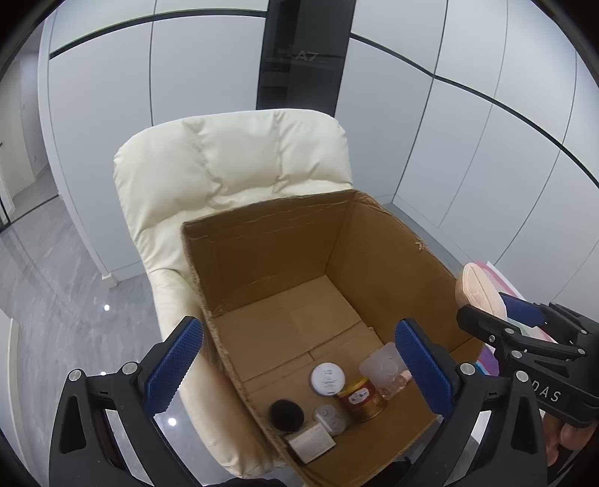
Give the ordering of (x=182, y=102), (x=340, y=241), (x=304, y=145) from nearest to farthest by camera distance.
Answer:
(x=340, y=241)
(x=304, y=145)
(x=182, y=102)

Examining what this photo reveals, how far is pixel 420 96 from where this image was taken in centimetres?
101.1

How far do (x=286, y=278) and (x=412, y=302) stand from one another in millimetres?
233

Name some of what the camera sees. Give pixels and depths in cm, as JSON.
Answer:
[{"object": "red-and-gold tin", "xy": [361, 399], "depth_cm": 27.6}, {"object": "black round puff", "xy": [286, 414], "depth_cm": 28.1}, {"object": "white square card", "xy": [311, 442], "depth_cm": 22.3}, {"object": "small white case", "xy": [330, 418], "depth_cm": 28.0}, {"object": "white round lid", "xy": [327, 378], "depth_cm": 32.1}, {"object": "open cardboard box", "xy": [261, 239], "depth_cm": 33.2}]

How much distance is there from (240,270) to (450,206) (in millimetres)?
1417

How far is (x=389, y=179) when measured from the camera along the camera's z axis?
1434 millimetres

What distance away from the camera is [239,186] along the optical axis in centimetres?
44.2

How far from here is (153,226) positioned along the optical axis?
0.32 metres

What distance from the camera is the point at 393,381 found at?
319mm

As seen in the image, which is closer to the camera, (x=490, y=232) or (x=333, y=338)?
(x=333, y=338)

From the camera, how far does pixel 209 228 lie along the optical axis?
10.22 inches

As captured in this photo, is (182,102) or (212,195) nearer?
(212,195)

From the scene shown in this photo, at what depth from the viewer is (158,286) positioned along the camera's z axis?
30.4 cm

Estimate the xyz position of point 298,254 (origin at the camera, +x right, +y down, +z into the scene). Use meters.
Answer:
(0.001, 0.002, 0.405)

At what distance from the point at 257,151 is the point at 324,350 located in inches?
15.79

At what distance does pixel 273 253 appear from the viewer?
14.45 inches

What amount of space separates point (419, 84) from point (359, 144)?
604 mm

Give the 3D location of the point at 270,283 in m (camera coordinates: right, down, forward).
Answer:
(-0.051, 0.055, 0.418)
